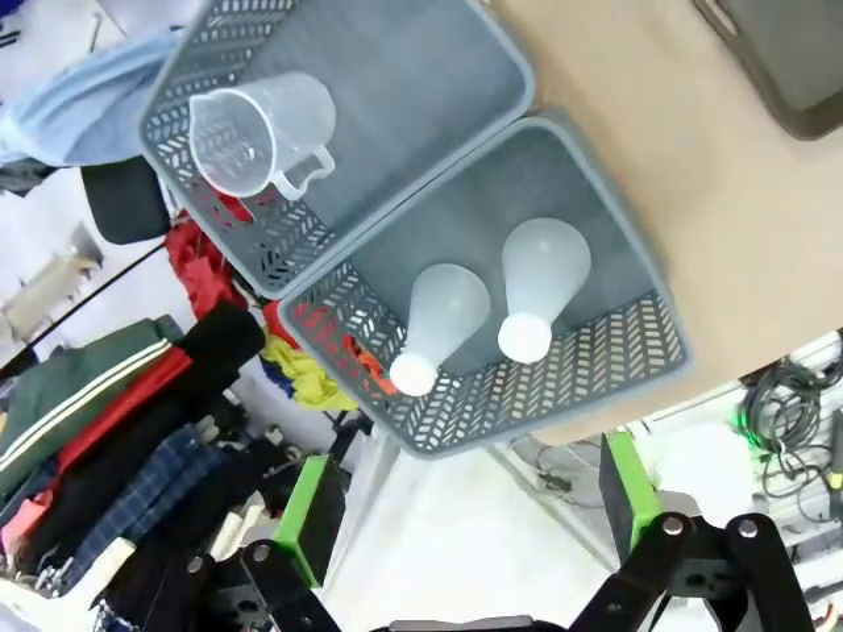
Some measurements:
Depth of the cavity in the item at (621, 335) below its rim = 12 centimetres
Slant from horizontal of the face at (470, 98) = 3°
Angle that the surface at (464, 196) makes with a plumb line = 89°
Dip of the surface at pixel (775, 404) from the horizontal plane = 6°
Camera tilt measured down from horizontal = 49°
